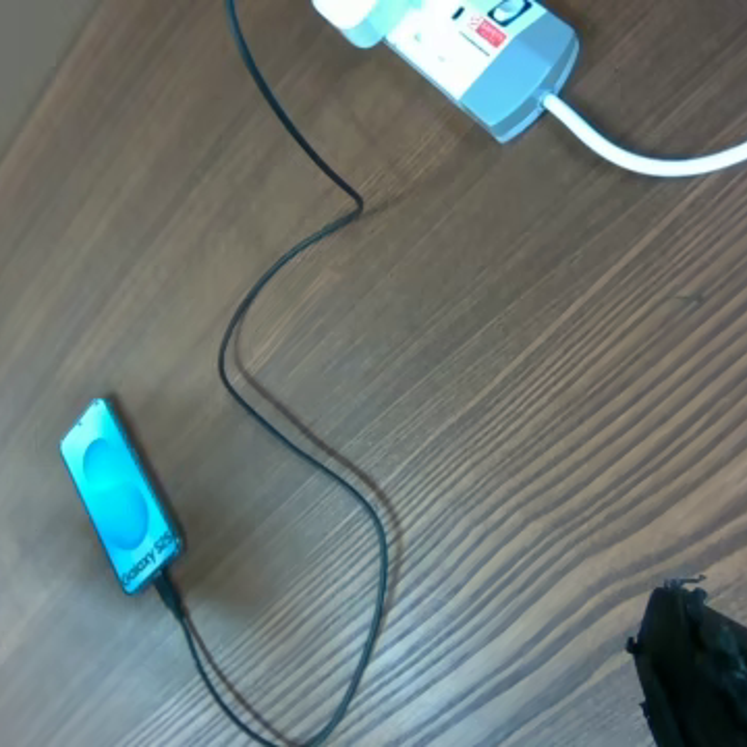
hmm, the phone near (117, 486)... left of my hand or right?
I'm going with left.
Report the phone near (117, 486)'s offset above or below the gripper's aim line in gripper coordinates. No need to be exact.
Move the gripper 0.22 m down.
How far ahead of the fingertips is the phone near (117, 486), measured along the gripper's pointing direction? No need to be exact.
0.36 m in the pointing direction.
